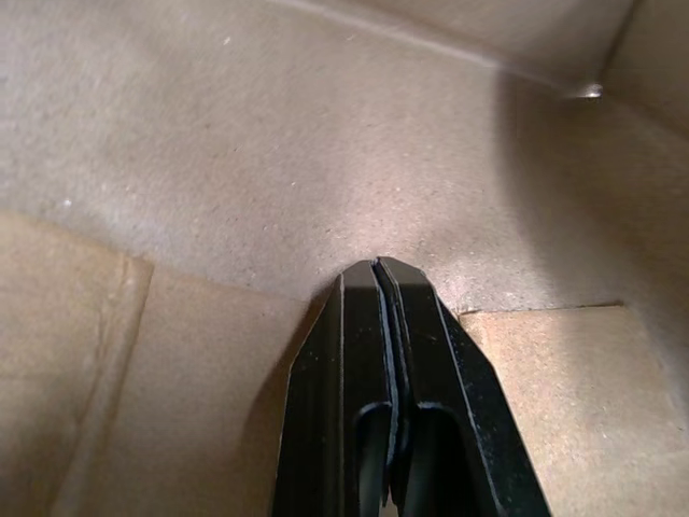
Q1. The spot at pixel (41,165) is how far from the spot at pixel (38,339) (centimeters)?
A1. approx. 3.8 cm

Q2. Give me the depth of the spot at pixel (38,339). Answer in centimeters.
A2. approx. 8.0 cm

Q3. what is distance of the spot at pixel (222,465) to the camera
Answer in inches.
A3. approx. 3.0 in

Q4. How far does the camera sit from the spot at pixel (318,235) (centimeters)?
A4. approx. 10.1 cm

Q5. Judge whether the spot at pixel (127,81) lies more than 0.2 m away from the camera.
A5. no

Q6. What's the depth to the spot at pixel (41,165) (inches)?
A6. approx. 3.6 in

